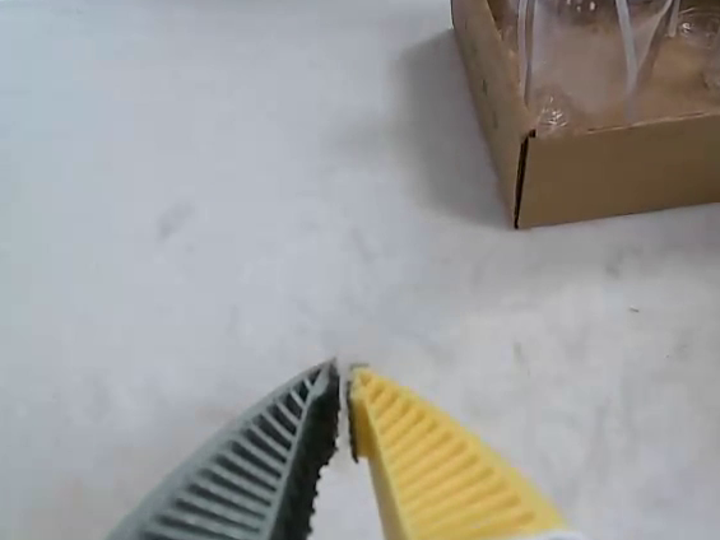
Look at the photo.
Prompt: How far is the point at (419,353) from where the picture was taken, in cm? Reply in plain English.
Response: That's 26.0 cm.

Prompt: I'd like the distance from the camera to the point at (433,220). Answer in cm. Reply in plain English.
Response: Somewhere near 30.2 cm.

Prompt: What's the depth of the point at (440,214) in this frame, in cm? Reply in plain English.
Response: Somewhere near 30.4 cm.

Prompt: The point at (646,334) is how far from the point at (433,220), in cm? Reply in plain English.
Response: I'd say 11.5 cm.

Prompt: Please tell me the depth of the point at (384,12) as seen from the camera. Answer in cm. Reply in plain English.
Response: It's roughly 41.5 cm from the lens.

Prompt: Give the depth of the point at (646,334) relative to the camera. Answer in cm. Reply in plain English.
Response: It's 25.2 cm away.

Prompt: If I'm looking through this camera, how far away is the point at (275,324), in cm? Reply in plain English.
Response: 27.7 cm, roughly.

